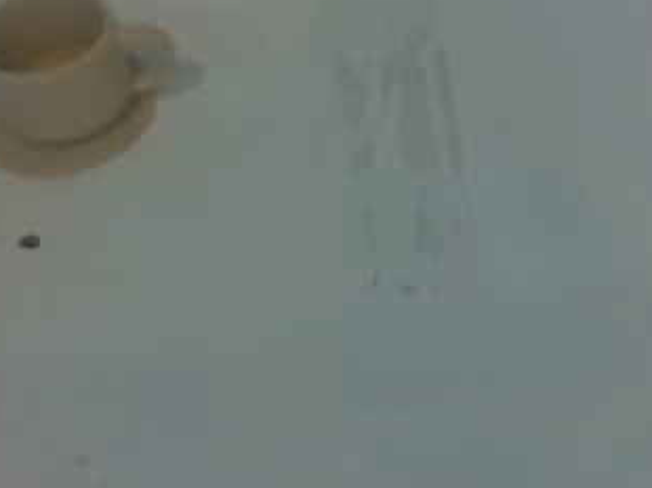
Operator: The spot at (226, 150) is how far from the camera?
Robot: 45.0 centimetres
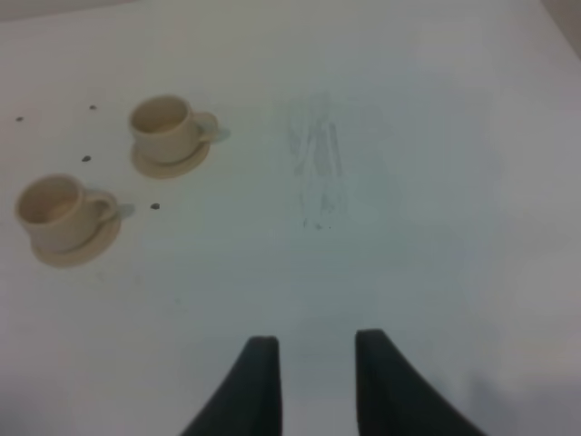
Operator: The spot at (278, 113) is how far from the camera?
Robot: 48.2 centimetres
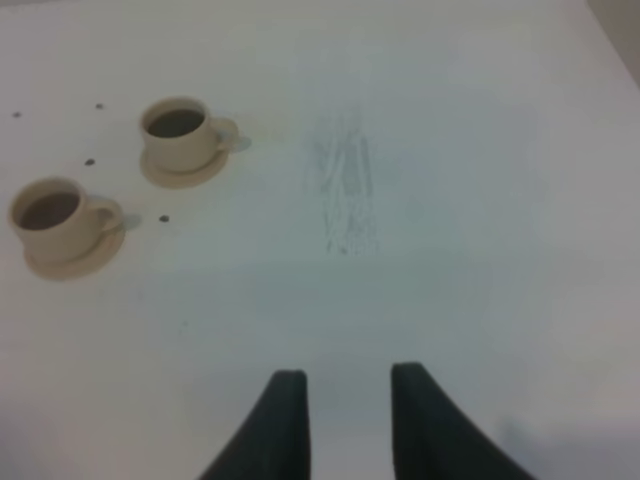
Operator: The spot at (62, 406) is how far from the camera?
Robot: 34.7 centimetres
